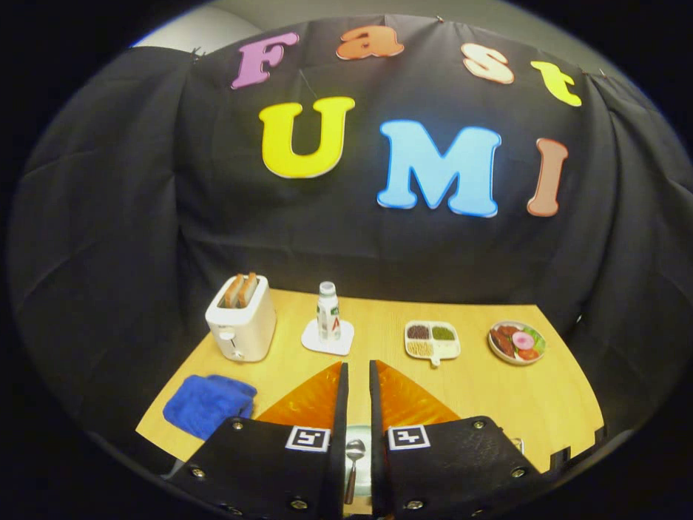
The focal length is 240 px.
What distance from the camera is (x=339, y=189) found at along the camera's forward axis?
630 millimetres

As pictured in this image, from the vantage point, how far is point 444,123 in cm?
48.7

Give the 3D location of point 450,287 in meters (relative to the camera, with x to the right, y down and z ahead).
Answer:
(0.345, 0.105, 0.735)

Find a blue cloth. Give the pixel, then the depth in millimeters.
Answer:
(208, 404), 297 millimeters

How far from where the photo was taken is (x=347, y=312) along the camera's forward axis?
2.421ft

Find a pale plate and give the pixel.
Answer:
(363, 473)

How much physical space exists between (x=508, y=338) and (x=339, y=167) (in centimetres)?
75.3

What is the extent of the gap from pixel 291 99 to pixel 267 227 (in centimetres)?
45.8

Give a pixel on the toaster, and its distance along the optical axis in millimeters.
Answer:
(242, 318), 444 millimeters

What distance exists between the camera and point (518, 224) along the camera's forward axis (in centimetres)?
58.8

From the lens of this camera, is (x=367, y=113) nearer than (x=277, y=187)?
Yes

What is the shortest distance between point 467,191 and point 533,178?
0.239 metres

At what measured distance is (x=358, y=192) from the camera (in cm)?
62.7

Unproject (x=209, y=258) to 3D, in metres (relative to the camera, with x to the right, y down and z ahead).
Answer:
(-0.520, -0.008, 0.796)

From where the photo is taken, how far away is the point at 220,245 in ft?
2.498

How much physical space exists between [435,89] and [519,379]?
36.48 inches

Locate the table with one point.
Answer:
(548, 399)

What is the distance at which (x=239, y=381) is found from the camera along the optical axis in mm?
397

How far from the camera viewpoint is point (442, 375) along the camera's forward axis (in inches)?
19.29

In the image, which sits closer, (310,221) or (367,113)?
(367,113)

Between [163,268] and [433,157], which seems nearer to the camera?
[433,157]

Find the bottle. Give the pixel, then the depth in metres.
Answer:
(328, 311), 0.508 metres
